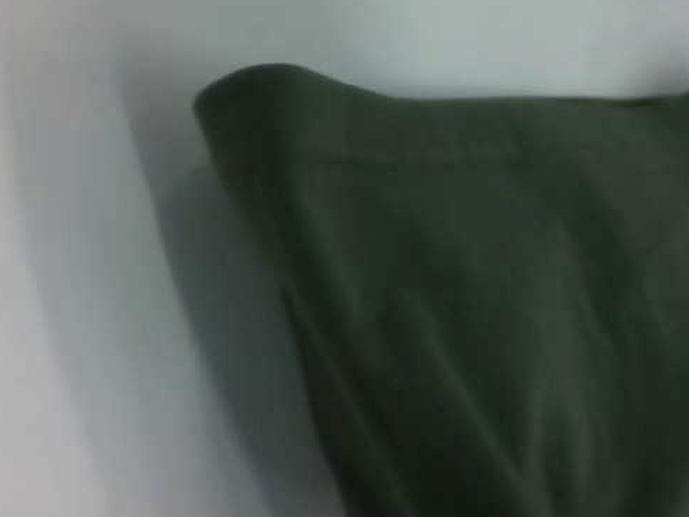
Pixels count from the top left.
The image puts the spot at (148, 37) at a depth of 20 cm.
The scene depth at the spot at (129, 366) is 18 cm.
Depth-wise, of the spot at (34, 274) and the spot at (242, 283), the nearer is the spot at (34, 274).
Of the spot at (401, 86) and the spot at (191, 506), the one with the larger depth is the spot at (401, 86).
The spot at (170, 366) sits 19 cm from the camera.
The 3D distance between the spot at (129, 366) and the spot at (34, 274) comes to 3 cm.
